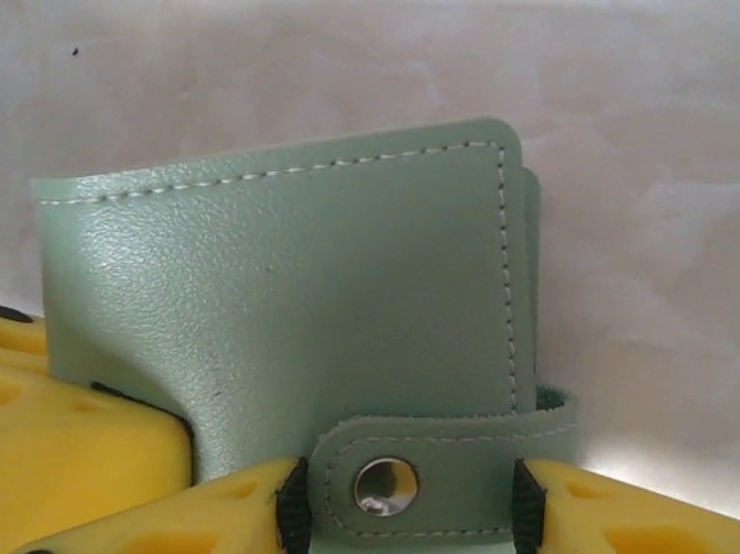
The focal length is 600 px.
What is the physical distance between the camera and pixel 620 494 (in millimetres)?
75

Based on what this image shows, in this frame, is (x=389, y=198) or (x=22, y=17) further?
(x=22, y=17)

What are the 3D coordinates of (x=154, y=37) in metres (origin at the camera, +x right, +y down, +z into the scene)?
(-0.048, -0.054, 0.135)

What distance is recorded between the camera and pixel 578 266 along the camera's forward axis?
0.105 m

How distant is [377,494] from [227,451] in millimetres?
25

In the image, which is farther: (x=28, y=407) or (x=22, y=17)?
(x=22, y=17)

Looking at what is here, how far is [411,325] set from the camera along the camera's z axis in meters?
0.091

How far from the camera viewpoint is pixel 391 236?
0.288 feet

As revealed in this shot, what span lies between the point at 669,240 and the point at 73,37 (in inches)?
5.51

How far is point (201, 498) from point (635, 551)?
0.054 m

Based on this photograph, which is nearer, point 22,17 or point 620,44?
point 620,44

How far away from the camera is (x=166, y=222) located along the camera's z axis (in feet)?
0.292

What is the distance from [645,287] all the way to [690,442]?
2.9cm

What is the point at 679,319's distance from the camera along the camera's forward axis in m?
0.099

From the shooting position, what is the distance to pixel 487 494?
0.095 meters

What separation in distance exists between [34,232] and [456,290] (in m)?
0.124

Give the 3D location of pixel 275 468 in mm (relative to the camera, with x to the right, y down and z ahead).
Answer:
(-13, 27, 87)

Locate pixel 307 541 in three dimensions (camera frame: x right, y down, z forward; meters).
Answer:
(-0.010, 0.041, 0.094)

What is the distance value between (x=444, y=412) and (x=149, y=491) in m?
0.048

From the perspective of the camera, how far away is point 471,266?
3.50 inches

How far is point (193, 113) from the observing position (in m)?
0.134
